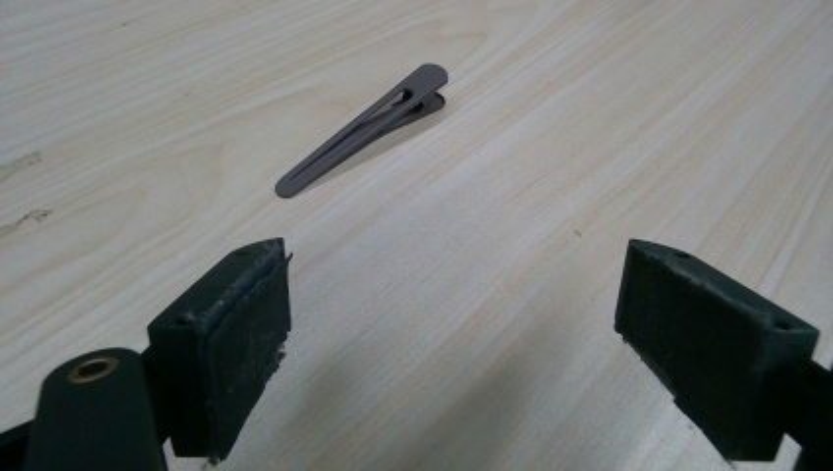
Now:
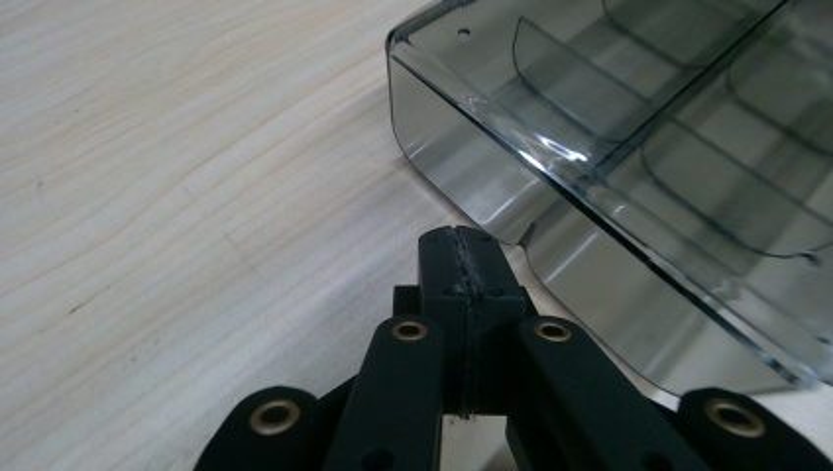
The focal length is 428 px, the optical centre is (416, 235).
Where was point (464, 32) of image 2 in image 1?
out of view
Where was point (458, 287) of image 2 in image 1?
on the gripper
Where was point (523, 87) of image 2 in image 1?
out of view
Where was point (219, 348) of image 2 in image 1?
[224, 46]
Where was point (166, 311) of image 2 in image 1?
[188, 29]
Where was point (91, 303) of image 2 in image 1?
[135, 24]
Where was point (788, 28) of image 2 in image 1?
out of view
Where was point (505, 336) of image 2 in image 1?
on the gripper
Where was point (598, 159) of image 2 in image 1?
out of view
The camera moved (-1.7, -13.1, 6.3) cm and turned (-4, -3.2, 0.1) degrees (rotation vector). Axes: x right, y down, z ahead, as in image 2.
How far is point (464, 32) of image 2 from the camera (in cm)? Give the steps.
Match in image 1: out of view, so can't triangulate
Depth by eye ≈ 19.0 cm
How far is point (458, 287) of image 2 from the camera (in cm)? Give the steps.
Match in image 1: it moves with the camera, so can't triangulate
Depth by eye ≈ 8.1 cm
